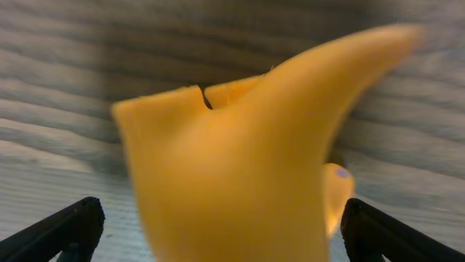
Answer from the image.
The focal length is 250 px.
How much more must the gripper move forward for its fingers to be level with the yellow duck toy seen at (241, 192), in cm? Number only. 1.7
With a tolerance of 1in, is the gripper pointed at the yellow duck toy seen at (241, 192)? yes
